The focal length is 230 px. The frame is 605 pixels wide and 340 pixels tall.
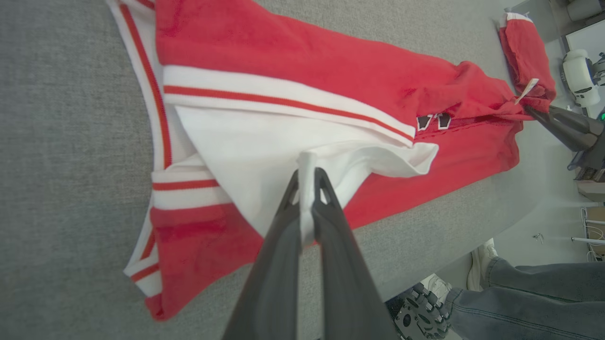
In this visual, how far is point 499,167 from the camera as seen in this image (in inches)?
12.03

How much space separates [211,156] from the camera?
11.7 cm

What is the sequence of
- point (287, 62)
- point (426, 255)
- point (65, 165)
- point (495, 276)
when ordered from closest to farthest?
point (65, 165)
point (287, 62)
point (426, 255)
point (495, 276)

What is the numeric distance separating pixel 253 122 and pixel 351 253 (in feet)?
0.29

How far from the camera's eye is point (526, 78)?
1.235 feet

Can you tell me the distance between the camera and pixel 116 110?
0.364 feet

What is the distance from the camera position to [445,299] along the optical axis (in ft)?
2.17

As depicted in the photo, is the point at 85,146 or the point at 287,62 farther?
the point at 287,62

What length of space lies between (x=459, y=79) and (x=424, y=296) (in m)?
0.45

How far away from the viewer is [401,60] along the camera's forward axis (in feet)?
0.64

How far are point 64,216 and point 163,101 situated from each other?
0.07 m

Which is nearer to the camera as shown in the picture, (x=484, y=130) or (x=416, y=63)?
(x=416, y=63)

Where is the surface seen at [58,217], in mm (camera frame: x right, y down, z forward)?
(-110, 25, 98)

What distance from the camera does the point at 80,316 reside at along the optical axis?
3.99 inches

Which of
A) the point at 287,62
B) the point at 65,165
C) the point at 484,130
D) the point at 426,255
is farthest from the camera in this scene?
the point at 484,130

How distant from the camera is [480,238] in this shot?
0.32 m

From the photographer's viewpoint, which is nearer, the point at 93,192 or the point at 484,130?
the point at 93,192

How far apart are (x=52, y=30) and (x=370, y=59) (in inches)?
7.39

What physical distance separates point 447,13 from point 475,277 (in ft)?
2.96

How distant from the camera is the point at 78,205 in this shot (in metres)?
0.10

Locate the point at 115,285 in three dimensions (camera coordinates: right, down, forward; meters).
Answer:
(-0.092, 0.061, 0.109)

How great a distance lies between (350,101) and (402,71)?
7.2cm

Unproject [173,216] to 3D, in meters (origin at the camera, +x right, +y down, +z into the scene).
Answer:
(-0.063, 0.027, 0.113)
